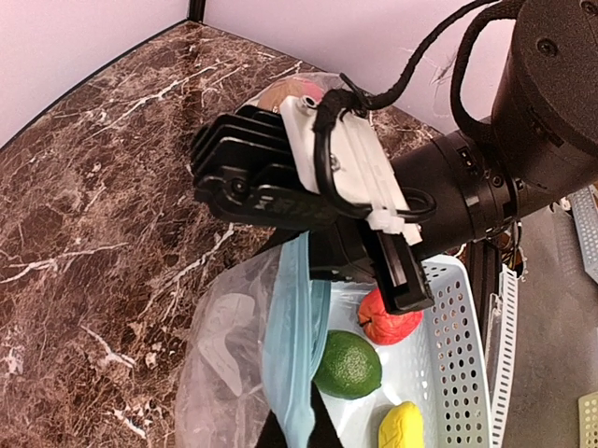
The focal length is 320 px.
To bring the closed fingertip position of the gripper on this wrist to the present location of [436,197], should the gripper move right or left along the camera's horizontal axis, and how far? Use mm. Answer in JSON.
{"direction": "right", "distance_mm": 63}

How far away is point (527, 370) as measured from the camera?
0.371 metres

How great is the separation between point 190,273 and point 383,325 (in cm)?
21.0

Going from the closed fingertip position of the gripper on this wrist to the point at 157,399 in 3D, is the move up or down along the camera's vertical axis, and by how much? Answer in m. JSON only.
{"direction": "down", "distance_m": 0.113}

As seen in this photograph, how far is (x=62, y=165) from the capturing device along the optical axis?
35.3 cm

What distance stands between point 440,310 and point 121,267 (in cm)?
36.8

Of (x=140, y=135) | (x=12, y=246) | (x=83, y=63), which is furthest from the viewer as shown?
(x=83, y=63)

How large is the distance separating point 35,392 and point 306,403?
320 mm

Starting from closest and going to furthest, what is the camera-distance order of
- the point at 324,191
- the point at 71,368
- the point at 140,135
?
1. the point at 324,191
2. the point at 71,368
3. the point at 140,135

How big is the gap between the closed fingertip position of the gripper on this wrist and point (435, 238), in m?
0.093

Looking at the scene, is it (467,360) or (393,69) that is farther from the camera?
(393,69)

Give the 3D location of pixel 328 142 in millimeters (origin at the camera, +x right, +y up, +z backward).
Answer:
(10, 23, -87)

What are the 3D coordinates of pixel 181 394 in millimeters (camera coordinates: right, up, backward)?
(-105, -162, -266)

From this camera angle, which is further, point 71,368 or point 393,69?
point 393,69

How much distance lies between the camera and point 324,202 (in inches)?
3.75

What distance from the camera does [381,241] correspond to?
0.440 ft

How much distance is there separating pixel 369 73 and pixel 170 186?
0.520 m

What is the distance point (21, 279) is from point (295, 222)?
0.352 meters

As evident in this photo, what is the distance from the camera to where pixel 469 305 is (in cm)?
30.6

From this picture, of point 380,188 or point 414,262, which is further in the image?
point 414,262

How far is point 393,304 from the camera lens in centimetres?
13.2

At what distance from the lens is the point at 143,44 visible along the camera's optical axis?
0.534 m

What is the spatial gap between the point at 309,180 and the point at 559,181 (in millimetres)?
96

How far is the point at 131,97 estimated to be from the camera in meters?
0.446

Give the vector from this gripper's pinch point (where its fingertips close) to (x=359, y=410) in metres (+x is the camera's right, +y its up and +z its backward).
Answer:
(0.070, -0.143, -0.204)

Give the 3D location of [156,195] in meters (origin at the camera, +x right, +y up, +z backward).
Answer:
(-0.166, 0.037, -0.371)

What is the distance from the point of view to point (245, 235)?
376 mm
